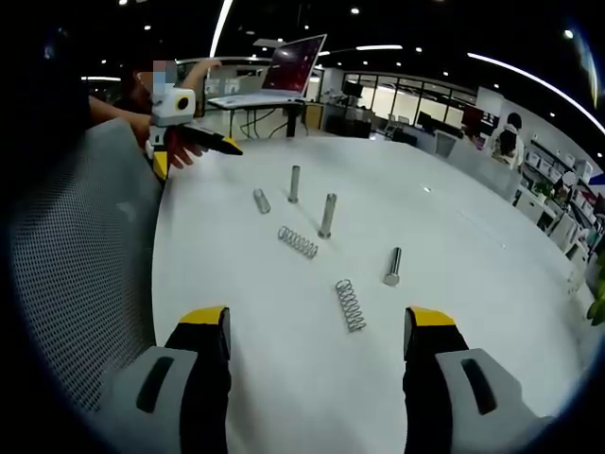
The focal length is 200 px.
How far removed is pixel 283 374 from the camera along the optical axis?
0.368 ft

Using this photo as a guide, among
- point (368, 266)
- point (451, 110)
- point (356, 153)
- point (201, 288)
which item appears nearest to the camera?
point (201, 288)

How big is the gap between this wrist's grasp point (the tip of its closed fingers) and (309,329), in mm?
34

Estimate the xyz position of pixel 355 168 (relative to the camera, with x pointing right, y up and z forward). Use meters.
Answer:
(0.117, 0.136, 0.490)

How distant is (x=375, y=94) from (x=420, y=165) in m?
5.243

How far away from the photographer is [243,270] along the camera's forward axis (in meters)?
0.188

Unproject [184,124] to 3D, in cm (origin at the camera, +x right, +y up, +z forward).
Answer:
(-23.0, 18.0, 28.2)

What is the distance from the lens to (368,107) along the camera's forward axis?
4.576 metres

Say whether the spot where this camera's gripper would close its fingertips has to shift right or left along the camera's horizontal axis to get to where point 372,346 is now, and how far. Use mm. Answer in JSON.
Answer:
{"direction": "right", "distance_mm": 48}

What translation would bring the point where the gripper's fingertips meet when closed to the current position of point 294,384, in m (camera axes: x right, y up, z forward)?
(-0.015, -0.053, -0.019)

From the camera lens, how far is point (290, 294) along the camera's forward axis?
0.174m

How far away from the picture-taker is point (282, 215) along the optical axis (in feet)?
0.909

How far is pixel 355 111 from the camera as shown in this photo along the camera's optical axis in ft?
13.144

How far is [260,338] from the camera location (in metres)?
0.134

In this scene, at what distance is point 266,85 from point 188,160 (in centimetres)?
50.9

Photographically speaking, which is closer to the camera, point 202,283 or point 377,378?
point 377,378

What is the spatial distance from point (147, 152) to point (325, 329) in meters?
0.321

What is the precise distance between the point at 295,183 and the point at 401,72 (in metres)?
5.769

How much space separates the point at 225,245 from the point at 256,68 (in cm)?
495.3

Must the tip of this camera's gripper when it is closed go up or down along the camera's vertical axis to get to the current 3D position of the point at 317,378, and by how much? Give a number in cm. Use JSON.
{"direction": "down", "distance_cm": 5.1}

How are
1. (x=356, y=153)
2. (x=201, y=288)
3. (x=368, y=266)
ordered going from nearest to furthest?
(x=201, y=288), (x=368, y=266), (x=356, y=153)

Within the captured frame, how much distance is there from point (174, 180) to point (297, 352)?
38.3 centimetres

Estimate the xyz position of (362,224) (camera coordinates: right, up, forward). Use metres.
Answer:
(0.076, -0.004, 0.283)

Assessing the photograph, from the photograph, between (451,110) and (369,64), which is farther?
(369,64)

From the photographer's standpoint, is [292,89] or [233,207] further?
[292,89]

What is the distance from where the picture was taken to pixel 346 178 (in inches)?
16.58

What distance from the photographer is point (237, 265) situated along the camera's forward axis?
0.192 m
